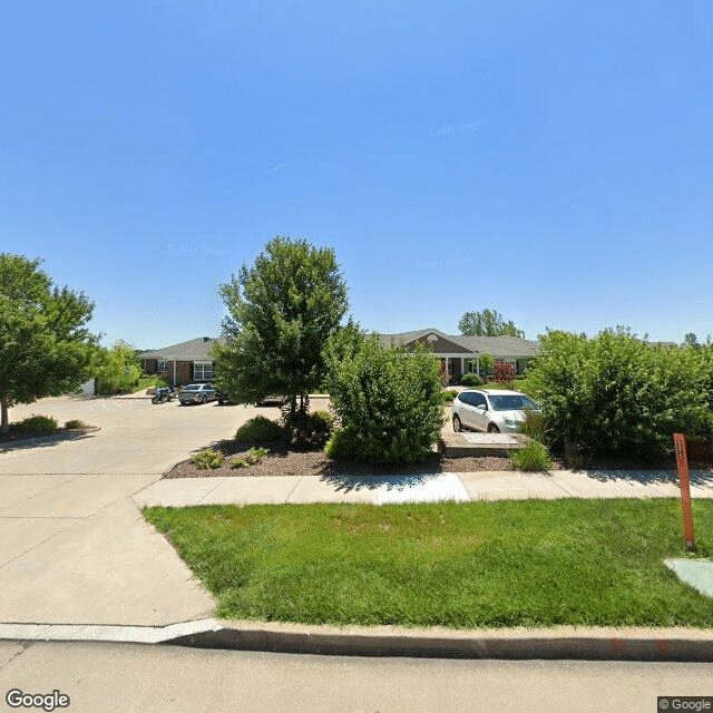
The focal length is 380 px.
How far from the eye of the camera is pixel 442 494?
621 centimetres

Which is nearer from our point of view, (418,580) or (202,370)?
(418,580)

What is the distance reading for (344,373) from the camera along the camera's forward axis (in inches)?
304

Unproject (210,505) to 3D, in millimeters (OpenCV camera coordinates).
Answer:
(-2359, 2395, 6055)

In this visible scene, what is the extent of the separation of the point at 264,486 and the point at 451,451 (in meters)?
4.01

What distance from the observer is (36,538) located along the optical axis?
5047 millimetres

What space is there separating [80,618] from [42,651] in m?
0.35

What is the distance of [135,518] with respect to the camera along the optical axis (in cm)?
566

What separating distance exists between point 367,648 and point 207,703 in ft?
3.84

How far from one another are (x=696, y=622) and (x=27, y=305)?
19146mm

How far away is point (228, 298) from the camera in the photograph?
10312mm

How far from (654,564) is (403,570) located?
2.55 m

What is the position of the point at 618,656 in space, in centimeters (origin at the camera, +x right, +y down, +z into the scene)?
(198, 227, 284)

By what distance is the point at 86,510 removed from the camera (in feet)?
19.7

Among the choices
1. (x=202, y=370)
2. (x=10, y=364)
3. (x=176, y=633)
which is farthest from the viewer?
(x=202, y=370)

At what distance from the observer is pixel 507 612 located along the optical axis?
122 inches

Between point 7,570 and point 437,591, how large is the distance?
185 inches

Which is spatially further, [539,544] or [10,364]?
[10,364]

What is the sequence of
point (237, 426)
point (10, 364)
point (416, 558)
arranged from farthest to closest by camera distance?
point (237, 426)
point (10, 364)
point (416, 558)

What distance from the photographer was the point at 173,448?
35.9 ft

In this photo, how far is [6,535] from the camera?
17.0ft

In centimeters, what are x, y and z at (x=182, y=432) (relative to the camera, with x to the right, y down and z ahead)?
(-651, 285, 1405)

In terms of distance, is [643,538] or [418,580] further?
[643,538]
